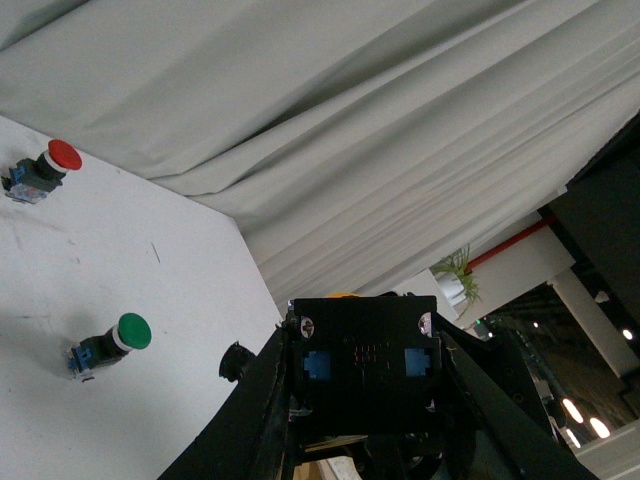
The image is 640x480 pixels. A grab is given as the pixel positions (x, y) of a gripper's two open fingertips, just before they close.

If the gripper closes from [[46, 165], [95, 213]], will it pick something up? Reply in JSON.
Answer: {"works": false, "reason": "finger_hits_object"}

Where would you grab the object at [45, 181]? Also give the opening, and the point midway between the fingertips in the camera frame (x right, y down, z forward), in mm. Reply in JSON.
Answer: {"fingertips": [[18, 148], [75, 186]], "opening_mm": 65, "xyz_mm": [-299, -84, 434]}

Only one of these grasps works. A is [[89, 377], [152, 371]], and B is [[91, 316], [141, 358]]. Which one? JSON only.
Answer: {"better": "B", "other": "slips"}

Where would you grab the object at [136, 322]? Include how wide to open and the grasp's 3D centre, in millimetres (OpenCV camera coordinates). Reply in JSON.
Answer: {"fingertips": [[96, 318], [131, 368]], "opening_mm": 59, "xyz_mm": [-200, 95, 384]}

